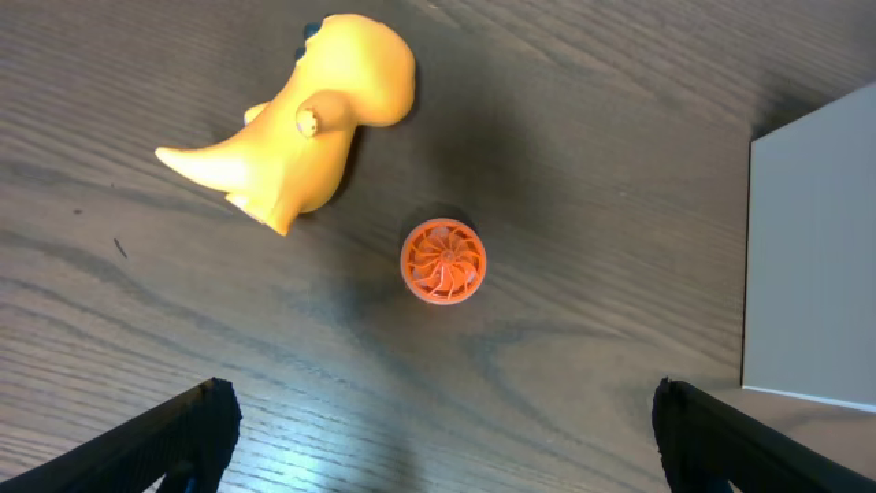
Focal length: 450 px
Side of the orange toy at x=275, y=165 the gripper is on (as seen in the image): right
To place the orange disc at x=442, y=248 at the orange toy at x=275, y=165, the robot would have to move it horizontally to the left in the image.
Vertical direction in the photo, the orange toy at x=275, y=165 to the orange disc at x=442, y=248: down.
